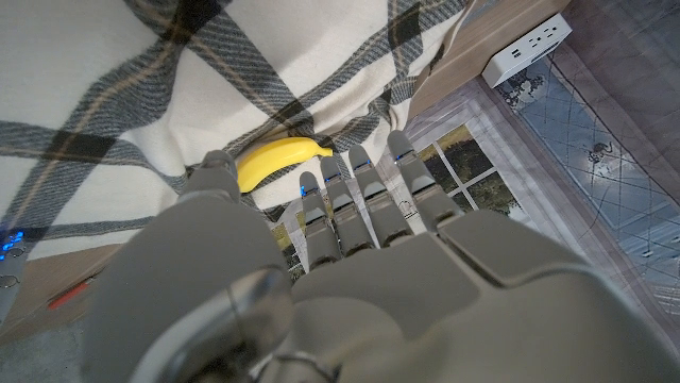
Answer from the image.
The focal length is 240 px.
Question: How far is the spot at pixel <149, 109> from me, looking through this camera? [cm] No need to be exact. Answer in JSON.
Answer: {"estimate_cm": 18}

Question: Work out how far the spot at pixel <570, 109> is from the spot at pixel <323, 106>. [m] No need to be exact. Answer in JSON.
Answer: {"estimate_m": 0.58}

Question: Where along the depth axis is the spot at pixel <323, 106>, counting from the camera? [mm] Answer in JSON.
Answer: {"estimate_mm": 334}

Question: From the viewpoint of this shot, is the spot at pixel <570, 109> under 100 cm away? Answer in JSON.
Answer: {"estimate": true}

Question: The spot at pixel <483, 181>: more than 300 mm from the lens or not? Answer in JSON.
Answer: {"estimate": true}

